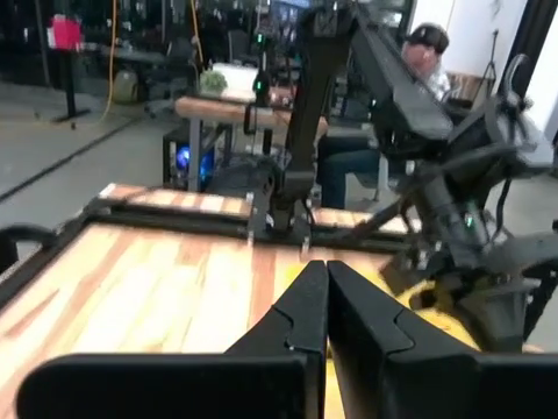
Q: Report the depth value at the point at [319, 99]. [millimetres] Digits only.
A: 604
Q: please estimate depth for the point at [133, 90]
[millimetres] Digits only.
A: 5008
Q: Estimate the camera's range to the point at [83, 303]. [millimetres] Digits only.
A: 538
Q: how far away is the point at [194, 48] from the camera in this shot
[millimetres] Digits only.
A: 4676
Q: For this image, determine the depth of the point at [413, 320]. [millimetres] Digits only.
A: 68
Q: Which of the point at [19, 84] or the point at [543, 240] is the shorter distance from the camera?
A: point at [543, 240]
